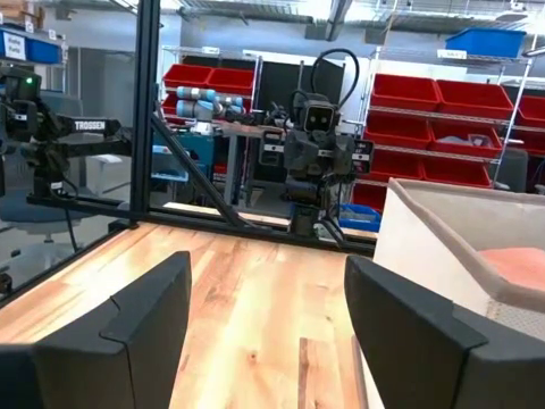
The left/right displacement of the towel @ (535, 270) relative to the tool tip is 26.2 cm right.
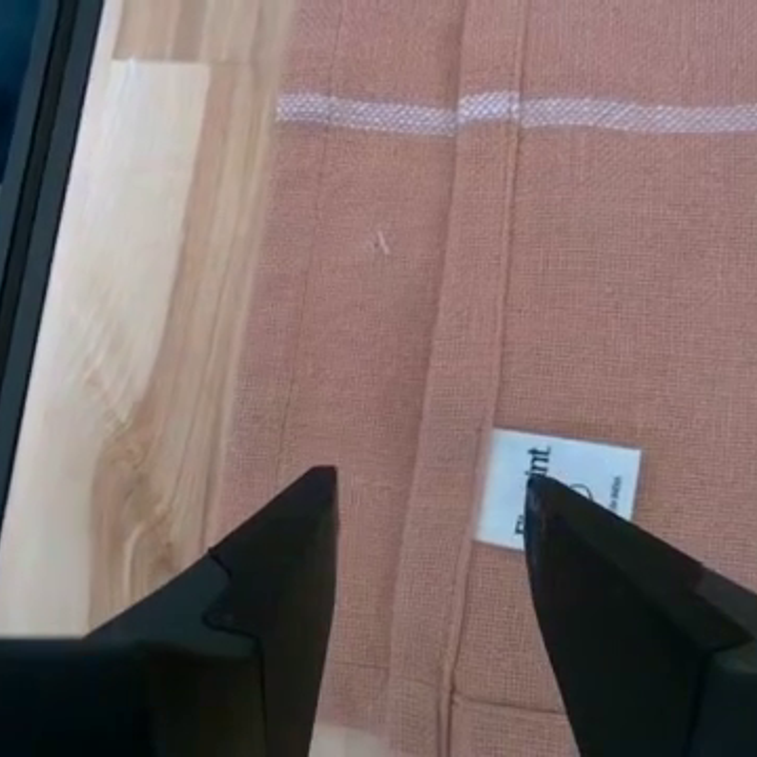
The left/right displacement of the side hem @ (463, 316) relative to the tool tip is 1.1 cm right.
